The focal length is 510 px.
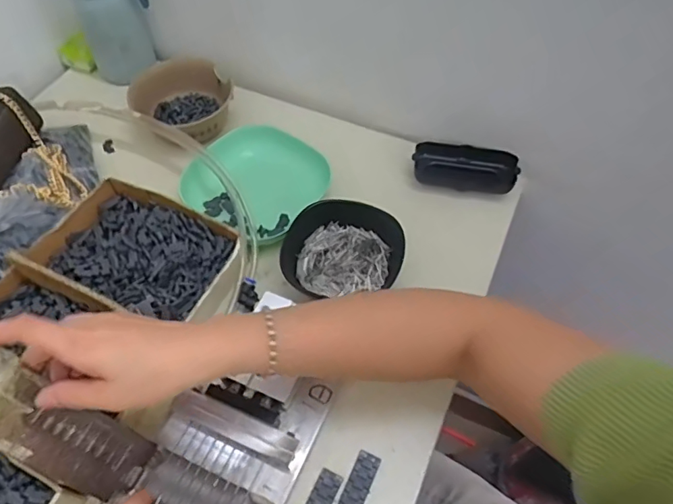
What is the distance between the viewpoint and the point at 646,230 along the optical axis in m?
0.435

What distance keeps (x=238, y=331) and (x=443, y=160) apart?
0.327 metres

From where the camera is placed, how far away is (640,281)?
51.2 centimetres

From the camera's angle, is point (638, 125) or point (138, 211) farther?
point (138, 211)

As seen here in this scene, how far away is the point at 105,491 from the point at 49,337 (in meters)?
0.131

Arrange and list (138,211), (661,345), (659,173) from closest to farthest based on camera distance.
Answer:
(659,173) → (138,211) → (661,345)

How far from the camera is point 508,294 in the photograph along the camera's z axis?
689 mm

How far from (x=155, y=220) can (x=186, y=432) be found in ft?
0.676

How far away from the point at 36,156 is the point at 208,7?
0.267 metres

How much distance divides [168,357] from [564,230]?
1.346 ft

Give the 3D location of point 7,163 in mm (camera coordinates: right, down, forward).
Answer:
(-334, -90, 521)

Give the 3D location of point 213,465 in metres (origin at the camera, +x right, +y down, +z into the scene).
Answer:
(-0.094, 0.164, 0.393)

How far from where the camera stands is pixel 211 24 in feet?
2.087

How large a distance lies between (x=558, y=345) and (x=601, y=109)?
159 mm

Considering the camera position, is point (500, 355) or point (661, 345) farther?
point (661, 345)

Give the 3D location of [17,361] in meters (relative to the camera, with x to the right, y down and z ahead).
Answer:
(-0.216, 0.074, 0.348)

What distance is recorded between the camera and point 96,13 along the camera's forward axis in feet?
1.900

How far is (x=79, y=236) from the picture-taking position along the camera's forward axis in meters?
0.504

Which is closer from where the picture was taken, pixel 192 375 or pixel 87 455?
pixel 192 375

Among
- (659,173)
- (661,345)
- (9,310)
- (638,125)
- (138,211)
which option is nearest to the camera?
(638,125)

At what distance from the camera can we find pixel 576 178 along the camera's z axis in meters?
0.452

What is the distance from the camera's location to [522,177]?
54.2 centimetres

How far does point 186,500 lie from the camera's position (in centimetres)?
37.7
